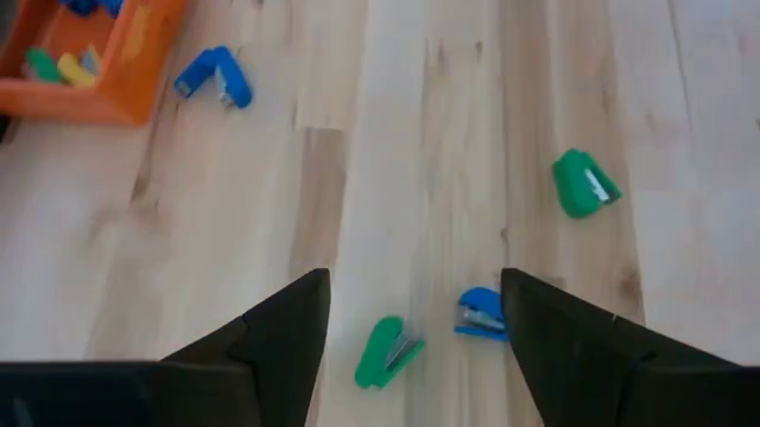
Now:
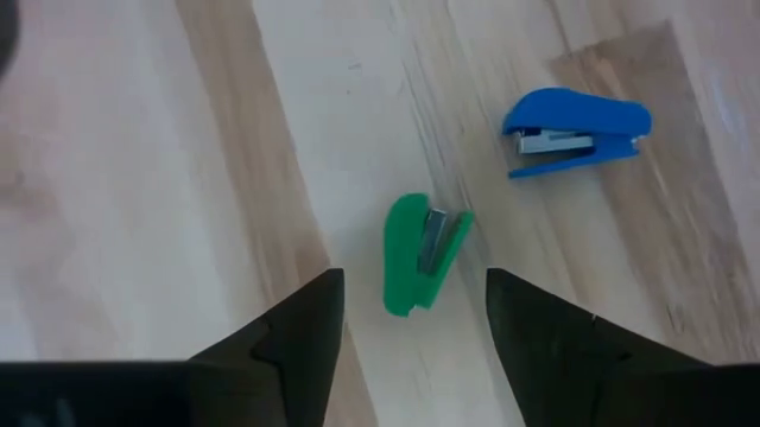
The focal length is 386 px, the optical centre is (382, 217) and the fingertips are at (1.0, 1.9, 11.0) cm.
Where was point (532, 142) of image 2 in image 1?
[471, 314]
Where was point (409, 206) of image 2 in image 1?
[391, 322]
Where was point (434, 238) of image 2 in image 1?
[397, 350]
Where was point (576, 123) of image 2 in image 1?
[497, 313]
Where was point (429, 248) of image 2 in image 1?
[392, 354]
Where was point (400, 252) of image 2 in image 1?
[376, 348]
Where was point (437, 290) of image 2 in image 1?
[389, 380]
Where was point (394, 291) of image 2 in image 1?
[366, 370]
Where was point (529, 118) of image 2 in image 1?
[472, 300]
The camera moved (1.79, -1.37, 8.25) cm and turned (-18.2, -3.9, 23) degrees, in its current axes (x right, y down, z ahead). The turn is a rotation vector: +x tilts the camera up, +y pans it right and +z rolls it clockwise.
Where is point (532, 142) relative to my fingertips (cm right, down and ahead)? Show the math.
Match in image 1: (471, 314)
Lens distortion: small
Without the rotation = (471, 314) rotated by (18.2, 3.9, -23) degrees = (504, 145)
Disparity in x = 504 - 532 = -28 px
Pixels from centre = 504 - 382 = 122 px
Depth = (focal length * move right - pixels from centre * move ahead) / disparity = (386 * 1.79 - 122 * 8.25) / (-28) = (690.94 - 1006.5) / (-28) = -315.56 / (-28) = 11.3 cm
Right of the camera = (x - centre x) * depth / focal length = (532 - 382) * 11.3 / 386 = 4.4 cm
Down from the camera = (y - centre y) * depth / focal length = (142 - 217) * 11.3 / 386 = -2.2 cm
Offset = (right, down, depth) - fingertips = (4.4, -2.2, 11.3) - (1.0, 1.9, 11.0) = (3.4, -4.1, 0.3) cm
Between the fingers? no
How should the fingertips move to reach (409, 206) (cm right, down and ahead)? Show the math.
Match in image 1: (391, 322)
Lens distortion: small
Without the rotation = (391, 322) rotated by (18.2, 3.9, -23) degrees = (432, 184)
Disparity in x = 432 - 409 = 23 px
Pixels from centre = 432 - 382 = 50 px
Depth = (focal length * move right - pixels from centre * move ahead) / disparity = (386 * 1.79 - 50 * 8.25) / 23 = (690.94 - 412.5) / 23 = 278.44 / 23 = 12.1 cm
Right of the camera = (x - centre x) * depth / focal length = (409 - 382) * 12.1 / 386 = 0.8 cm
Down from the camera = (y - centre y) * depth / focal length = (206 - 217) * 12.1 / 386 = -0.3 cm
Offset = (right, down, depth) - fingertips = (0.8, -0.3, 12.1) - (1.0, 1.9, 11.0) = (-0.2, -2.2, 1.1) cm
Between the fingers? no
